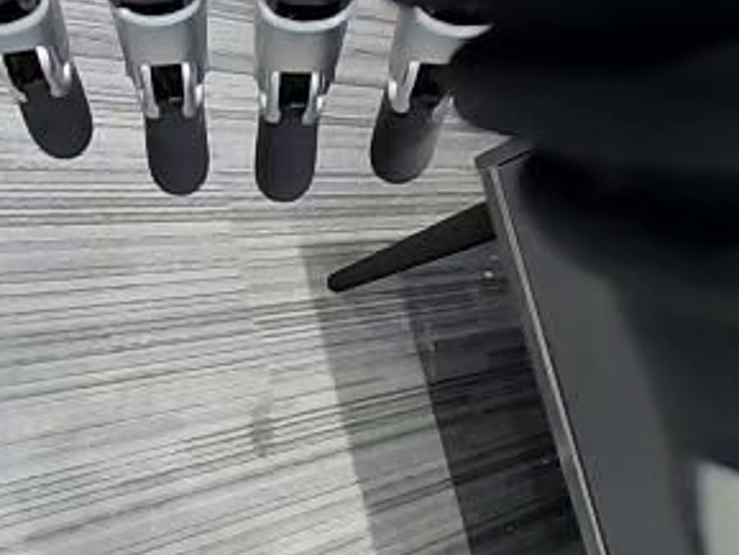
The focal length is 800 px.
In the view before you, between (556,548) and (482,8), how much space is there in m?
1.029

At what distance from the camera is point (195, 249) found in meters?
0.714

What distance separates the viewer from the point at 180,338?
2.256 ft

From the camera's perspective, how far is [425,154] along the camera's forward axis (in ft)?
0.592

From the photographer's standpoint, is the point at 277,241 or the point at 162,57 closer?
the point at 162,57

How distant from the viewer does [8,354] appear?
0.588 m

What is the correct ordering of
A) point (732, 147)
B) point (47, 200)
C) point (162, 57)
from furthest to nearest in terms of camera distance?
point (47, 200) > point (162, 57) > point (732, 147)

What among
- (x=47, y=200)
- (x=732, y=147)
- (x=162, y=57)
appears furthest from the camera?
(x=47, y=200)

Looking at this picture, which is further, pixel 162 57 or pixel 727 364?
pixel 162 57

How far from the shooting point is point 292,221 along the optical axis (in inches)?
31.30

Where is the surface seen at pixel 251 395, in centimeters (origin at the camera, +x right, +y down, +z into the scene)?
(-10.9, 10.9, 72.8)

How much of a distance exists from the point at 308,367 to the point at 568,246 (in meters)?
0.716

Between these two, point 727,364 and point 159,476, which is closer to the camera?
point 727,364

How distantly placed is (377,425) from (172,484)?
0.243 m

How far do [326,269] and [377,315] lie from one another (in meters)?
0.081

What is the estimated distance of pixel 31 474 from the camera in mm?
584

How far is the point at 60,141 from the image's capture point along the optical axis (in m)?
0.161

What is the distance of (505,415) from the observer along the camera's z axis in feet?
3.210

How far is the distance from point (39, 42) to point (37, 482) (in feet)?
1.766

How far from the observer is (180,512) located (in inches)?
25.97

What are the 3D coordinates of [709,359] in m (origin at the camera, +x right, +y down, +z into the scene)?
(0.025, 0.006, 0.064)

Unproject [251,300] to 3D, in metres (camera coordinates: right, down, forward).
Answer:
(-0.112, 0.022, 0.745)

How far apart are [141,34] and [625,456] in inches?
24.02
